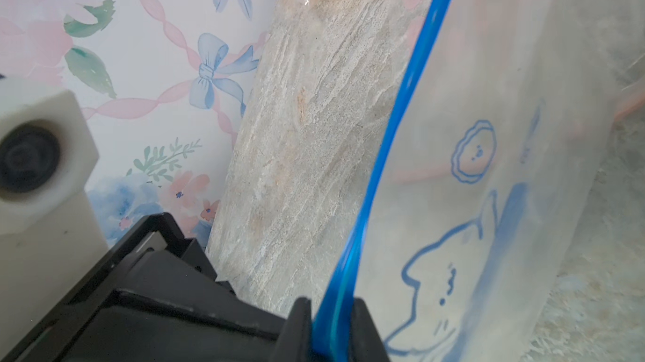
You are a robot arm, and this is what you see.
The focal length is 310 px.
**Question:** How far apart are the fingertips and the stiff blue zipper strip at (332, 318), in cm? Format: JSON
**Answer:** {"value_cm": 0.2}

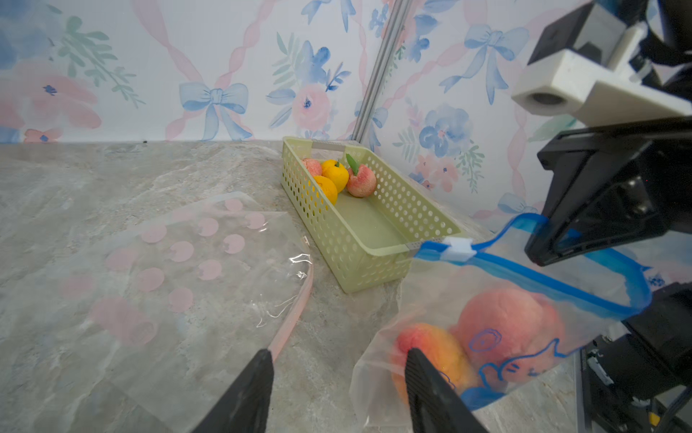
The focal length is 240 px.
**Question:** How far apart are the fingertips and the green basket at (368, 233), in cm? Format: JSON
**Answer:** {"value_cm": 34.9}

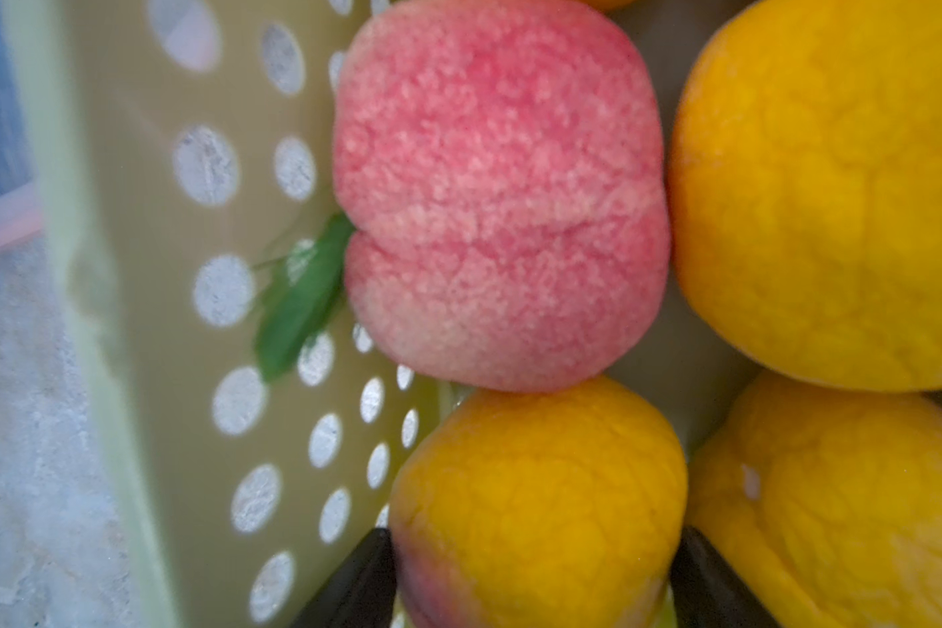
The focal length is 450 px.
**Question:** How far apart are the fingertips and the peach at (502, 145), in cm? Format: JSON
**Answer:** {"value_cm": 7.8}

